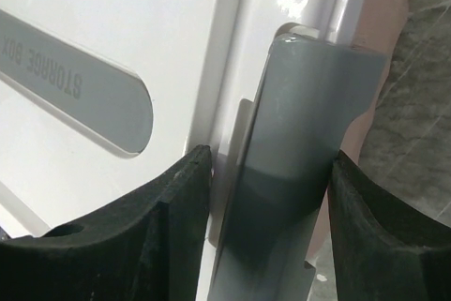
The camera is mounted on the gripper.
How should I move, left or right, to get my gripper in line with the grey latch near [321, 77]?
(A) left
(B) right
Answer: B
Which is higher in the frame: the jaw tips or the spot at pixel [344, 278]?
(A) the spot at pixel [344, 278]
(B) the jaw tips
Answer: B
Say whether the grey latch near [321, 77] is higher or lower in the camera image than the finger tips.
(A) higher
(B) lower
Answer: A
